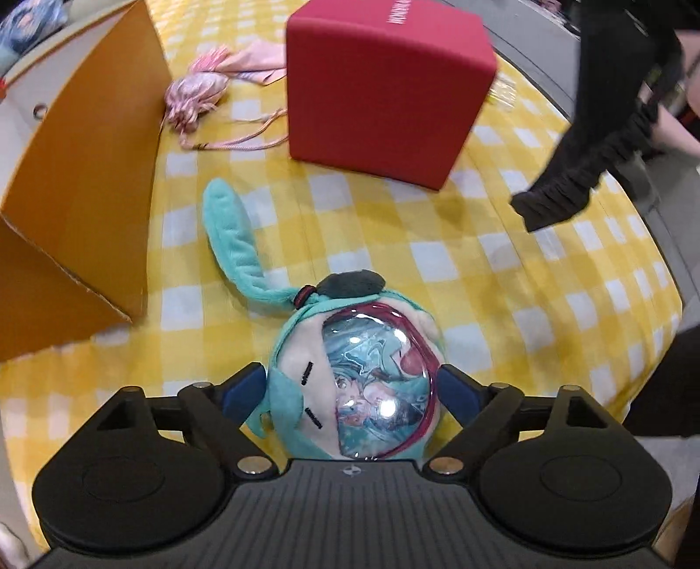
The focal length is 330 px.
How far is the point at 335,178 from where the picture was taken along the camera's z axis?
0.721 feet

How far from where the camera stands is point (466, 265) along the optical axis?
20.7cm

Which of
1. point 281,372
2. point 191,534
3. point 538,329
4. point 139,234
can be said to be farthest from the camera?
point 538,329

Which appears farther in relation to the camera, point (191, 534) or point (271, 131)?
point (271, 131)

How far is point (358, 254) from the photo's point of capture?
20.1 cm

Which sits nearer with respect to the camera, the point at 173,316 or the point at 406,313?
the point at 406,313

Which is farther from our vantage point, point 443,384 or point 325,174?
point 325,174

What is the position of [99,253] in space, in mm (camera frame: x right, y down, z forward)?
(-119, -19, 120)

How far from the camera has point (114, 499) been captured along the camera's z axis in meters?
0.039

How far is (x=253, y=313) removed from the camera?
0.181 metres

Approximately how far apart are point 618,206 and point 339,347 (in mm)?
346

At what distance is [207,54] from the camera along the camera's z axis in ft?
0.942

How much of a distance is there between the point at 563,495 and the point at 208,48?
492 mm

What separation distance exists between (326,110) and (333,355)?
0.145m

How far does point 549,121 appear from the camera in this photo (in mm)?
303

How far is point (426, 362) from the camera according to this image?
13.9 cm

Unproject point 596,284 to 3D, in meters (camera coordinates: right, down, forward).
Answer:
(0.203, -0.007, 0.215)

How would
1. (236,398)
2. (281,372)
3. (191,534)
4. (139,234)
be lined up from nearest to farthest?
(191,534) → (236,398) → (281,372) → (139,234)

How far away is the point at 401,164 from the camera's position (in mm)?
210

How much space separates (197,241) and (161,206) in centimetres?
4.8

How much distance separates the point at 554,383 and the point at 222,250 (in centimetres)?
22.4

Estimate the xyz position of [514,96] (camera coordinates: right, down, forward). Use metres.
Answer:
(0.199, -0.239, 0.309)

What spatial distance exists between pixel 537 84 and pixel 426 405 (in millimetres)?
1682
